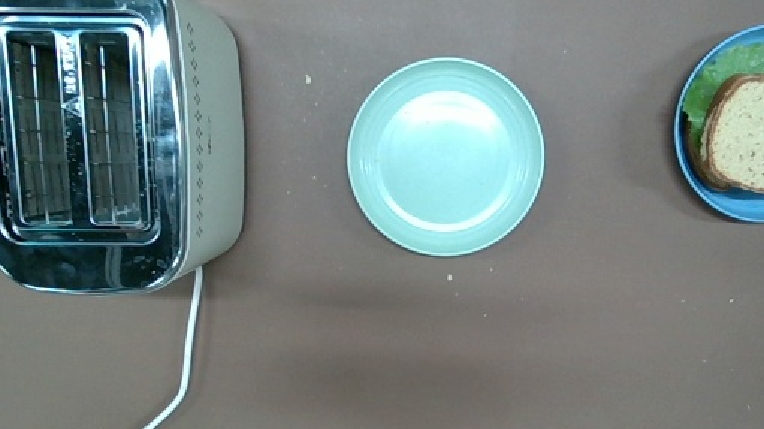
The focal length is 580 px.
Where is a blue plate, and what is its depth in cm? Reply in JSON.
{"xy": [444, 148], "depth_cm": 59.9}
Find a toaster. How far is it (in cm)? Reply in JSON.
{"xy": [105, 106], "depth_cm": 44.4}
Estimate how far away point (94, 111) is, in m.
0.43
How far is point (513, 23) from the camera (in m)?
0.59
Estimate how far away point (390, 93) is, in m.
0.58
